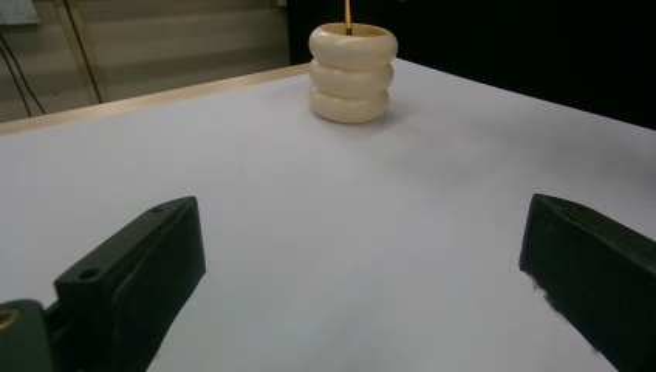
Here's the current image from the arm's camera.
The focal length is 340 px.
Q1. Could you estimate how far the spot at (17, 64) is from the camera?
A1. 1110 millimeters

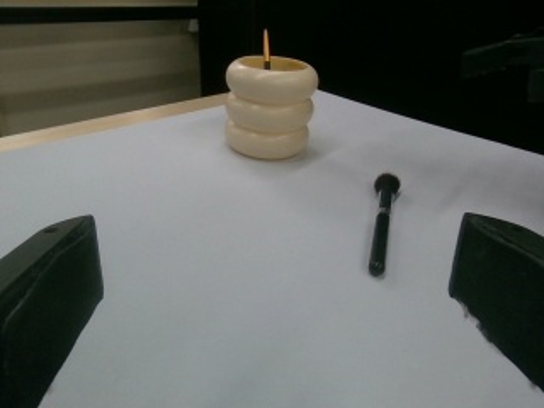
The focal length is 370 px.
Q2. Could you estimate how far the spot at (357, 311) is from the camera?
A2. 245 millimeters

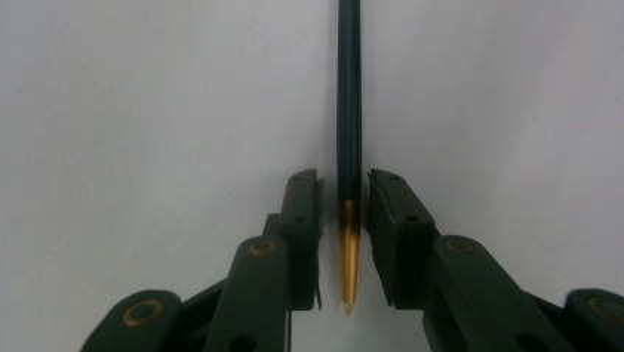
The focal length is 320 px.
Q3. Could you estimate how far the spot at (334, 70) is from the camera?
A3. 107 millimeters

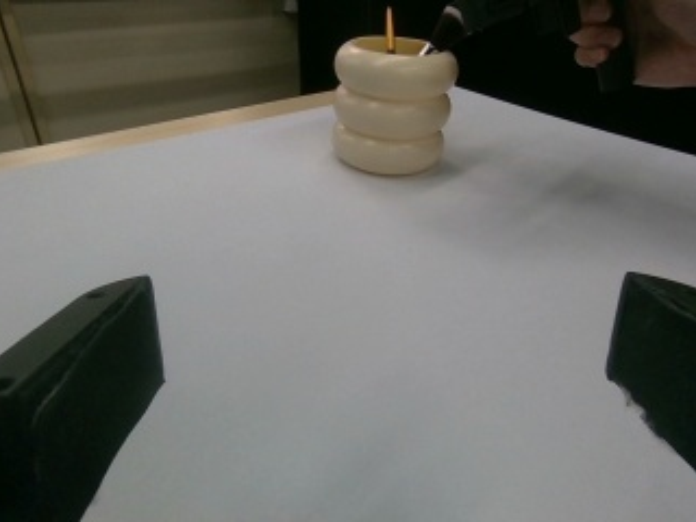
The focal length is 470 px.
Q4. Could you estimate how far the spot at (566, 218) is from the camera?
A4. 371 millimeters

